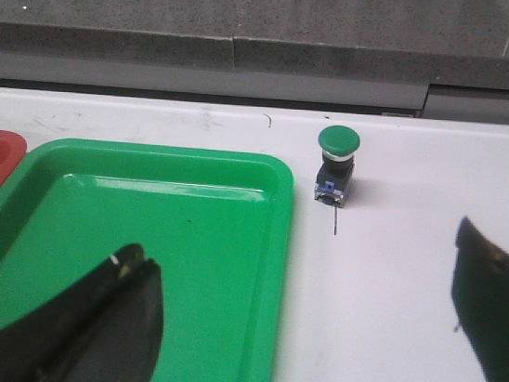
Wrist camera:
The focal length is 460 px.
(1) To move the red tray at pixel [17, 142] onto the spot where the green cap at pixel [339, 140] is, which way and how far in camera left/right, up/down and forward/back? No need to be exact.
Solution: 32 cm right, 0 cm up, 5 cm back
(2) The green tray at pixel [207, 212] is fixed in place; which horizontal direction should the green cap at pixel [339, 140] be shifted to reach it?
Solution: left
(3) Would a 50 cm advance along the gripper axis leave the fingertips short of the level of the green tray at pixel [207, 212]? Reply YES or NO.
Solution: NO
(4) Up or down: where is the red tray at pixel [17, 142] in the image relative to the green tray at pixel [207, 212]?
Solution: up
